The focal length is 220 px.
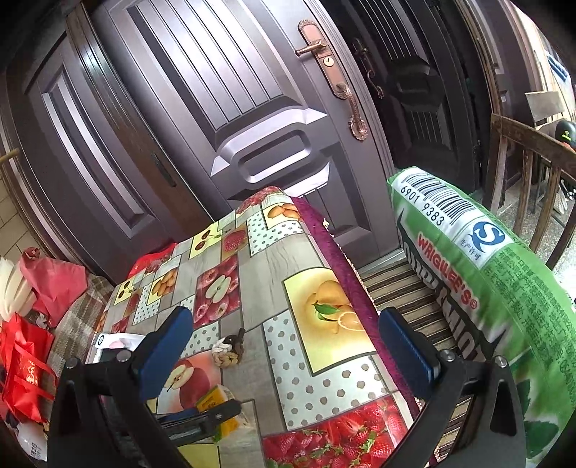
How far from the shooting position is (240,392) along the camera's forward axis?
238mm

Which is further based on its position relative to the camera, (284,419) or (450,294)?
(450,294)

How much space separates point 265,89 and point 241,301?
0.728m

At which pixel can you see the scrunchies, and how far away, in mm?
(228, 351), 277 mm

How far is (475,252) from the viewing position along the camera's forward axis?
0.752ft

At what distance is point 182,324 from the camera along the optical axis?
0.094m

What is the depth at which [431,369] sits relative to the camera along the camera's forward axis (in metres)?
0.058

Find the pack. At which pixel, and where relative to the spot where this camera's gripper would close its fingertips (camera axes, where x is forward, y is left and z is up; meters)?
[215,396], offset (0.087, 0.087, -0.153)

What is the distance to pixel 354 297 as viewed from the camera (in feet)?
0.976

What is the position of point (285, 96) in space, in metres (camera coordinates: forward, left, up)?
(0.693, 0.000, 0.545)

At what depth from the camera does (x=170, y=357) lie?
0.079m

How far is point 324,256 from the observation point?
14.73 inches

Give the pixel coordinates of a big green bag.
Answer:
(485,288)

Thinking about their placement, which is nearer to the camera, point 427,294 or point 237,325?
point 237,325

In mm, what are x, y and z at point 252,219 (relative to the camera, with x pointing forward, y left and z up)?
(547, 83, 60)

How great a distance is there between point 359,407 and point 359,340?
8.2cm

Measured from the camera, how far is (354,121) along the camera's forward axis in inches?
29.43

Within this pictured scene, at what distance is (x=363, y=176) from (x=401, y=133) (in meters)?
0.995

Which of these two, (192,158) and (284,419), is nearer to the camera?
(284,419)

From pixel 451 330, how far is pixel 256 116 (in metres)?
0.858
